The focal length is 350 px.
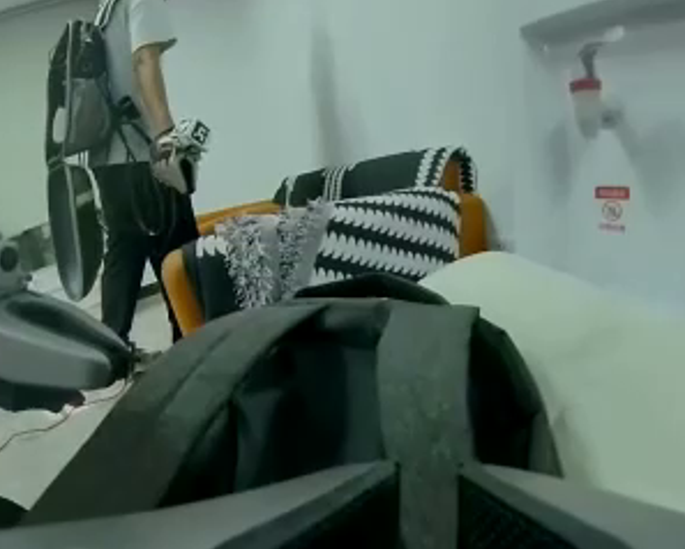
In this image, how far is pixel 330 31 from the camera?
1.233m

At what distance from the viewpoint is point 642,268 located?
0.234m

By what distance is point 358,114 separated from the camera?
1204mm

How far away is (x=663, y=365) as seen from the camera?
0.131m

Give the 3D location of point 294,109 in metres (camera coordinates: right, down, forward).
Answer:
(-0.272, -0.852, 1.758)

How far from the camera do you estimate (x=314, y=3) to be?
1.295m

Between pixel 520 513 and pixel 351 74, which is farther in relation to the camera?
pixel 351 74

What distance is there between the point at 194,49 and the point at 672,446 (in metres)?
3.327

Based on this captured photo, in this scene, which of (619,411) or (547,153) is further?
(547,153)

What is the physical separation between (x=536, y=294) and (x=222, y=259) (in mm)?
469

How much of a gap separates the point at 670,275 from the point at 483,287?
168 millimetres

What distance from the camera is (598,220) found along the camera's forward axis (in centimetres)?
26.4

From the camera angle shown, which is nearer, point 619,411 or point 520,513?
point 520,513

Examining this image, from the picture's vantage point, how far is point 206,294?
0.557 meters

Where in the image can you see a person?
(128, 139)

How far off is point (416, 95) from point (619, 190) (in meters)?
0.790

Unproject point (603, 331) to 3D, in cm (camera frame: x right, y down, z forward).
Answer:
(15.5, 3.4, 17.0)

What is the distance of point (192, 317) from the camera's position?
1.904 feet
